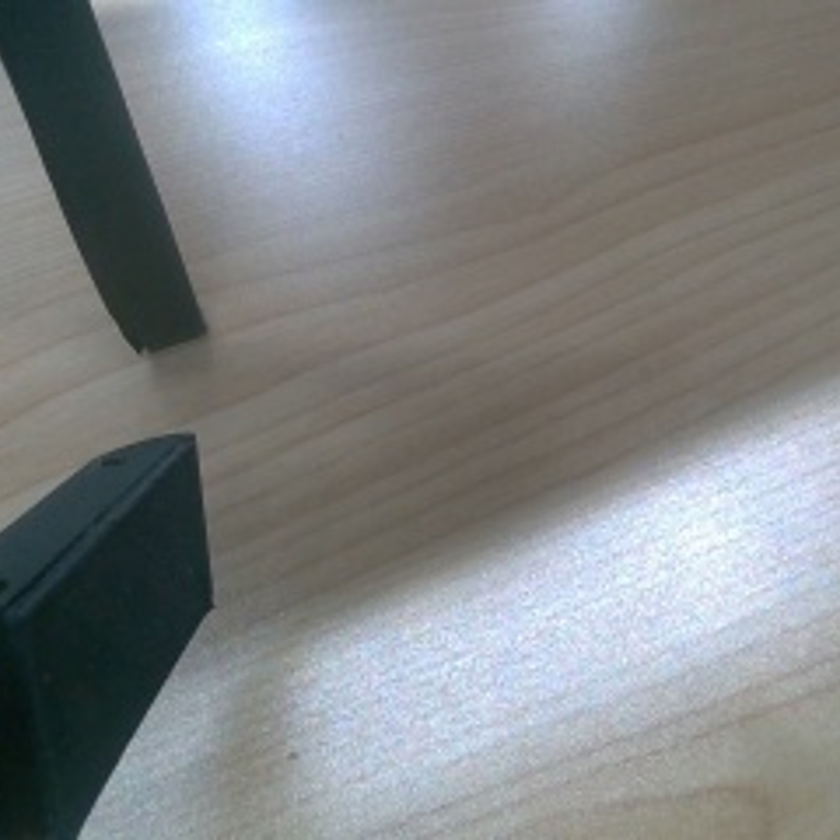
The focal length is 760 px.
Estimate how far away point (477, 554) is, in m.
0.126
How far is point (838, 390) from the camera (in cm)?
14.7
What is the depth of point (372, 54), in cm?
22.4
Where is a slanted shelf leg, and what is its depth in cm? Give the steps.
Position in the image: (106, 204)
Edges: (54, 182), (137, 146)
Size in the image = sqrt((137 - 54)^2 + (182 - 146)^2) = 90 px
Actual size ≈ 1.4 cm
Distance from the camera = focal length * actual size / size in the image = 760 * 1.4 / 90 = 11.8 cm
